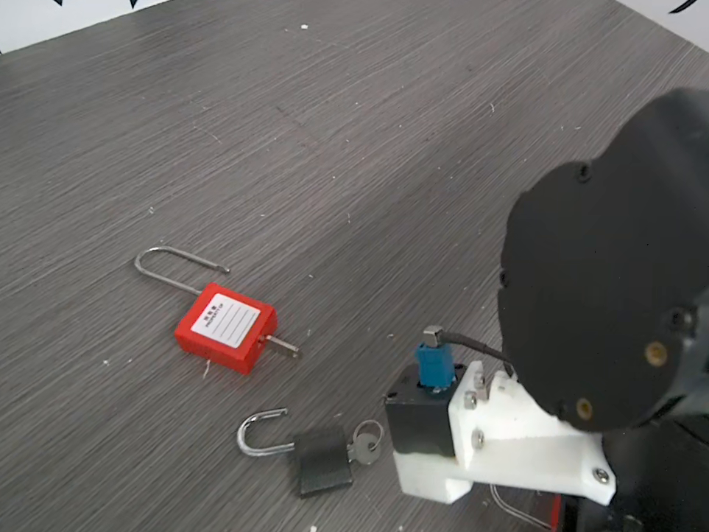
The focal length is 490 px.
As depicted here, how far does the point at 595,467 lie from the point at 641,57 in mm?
573

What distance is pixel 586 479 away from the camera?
15.8 cm

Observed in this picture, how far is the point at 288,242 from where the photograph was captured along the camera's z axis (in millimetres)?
378

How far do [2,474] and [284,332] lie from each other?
0.512 feet

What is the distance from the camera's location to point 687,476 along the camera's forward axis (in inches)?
5.60

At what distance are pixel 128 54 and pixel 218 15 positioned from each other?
0.101 meters

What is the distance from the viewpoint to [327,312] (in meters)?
0.345

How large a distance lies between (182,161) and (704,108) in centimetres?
39.3

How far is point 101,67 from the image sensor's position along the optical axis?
482 millimetres

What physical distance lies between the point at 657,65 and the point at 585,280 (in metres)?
0.602

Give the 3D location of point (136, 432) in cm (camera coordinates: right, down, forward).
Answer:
(-11.8, 8.7, 29.8)

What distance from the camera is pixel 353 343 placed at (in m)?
0.333

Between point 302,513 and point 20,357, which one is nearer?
point 302,513

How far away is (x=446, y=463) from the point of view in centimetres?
19.0

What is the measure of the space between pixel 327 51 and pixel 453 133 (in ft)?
0.525

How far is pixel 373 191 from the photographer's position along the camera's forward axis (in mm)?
412

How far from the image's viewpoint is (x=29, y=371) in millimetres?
318

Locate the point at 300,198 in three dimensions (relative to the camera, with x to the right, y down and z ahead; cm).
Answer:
(-3.8, -5.0, 40.4)

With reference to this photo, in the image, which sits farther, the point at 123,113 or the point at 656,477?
the point at 123,113

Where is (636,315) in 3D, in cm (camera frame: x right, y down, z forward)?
(5.6, 0.9, 8.9)

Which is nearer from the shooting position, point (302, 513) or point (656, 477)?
point (656, 477)

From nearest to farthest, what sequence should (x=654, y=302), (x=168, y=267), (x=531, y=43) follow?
(x=654, y=302) → (x=168, y=267) → (x=531, y=43)

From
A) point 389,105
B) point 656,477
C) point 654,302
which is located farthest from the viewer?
point 389,105
